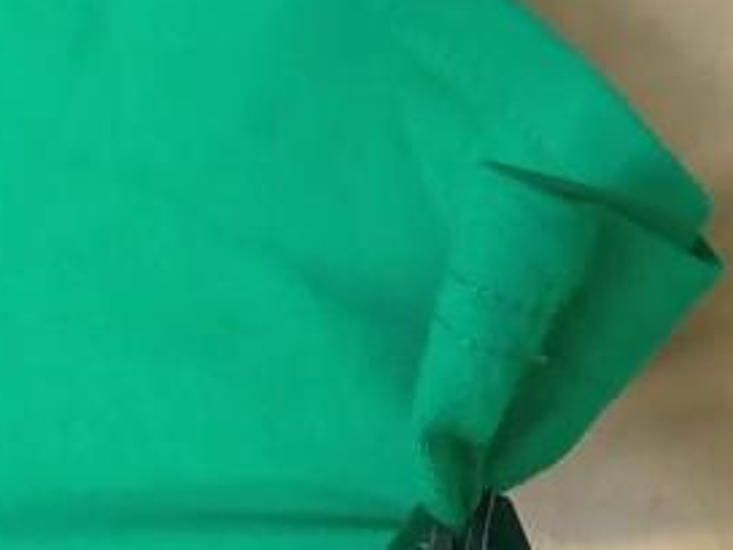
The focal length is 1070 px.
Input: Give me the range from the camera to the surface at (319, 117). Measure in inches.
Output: 8.5 inches
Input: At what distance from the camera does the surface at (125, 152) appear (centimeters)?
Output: 23.8 centimeters
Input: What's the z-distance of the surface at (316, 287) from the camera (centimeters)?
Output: 22.0 centimeters
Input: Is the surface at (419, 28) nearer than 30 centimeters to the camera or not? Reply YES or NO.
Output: YES
